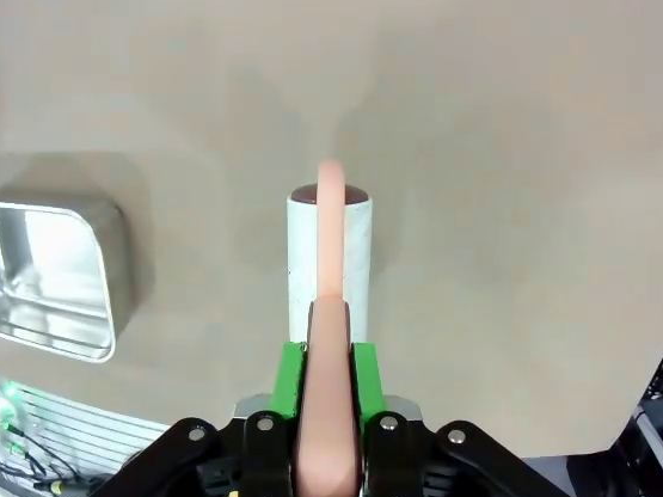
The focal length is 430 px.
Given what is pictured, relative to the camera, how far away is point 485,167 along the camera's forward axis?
0.29 m

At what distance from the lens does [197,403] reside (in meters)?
0.38

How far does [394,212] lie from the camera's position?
301 mm

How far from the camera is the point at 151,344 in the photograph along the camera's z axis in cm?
35.8

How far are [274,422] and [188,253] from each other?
244 millimetres

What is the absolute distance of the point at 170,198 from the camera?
306 millimetres

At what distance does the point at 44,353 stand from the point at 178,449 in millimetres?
395

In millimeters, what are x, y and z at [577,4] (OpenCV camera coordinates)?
(171, -173, 234)

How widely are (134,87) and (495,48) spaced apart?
0.25m

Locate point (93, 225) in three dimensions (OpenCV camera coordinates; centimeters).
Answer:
(-16.1, -1.6, 26.3)

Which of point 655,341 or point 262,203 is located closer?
point 262,203

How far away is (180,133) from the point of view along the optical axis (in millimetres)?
287

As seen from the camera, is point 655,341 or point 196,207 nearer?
point 196,207

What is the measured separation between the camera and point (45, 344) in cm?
29.9

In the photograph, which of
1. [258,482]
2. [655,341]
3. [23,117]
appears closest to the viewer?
[258,482]

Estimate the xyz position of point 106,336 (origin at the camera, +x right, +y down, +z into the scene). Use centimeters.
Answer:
(-18.6, 7.2, 32.0)

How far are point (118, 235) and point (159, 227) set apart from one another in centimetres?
3.3

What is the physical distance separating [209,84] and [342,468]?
0.26 metres

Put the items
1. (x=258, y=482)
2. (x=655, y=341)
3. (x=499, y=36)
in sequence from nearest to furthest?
(x=258, y=482) → (x=499, y=36) → (x=655, y=341)

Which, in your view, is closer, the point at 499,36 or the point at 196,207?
the point at 499,36

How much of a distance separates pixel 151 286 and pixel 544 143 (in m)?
0.32

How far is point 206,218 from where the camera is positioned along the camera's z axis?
31.1cm

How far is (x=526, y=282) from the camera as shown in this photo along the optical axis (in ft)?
1.04
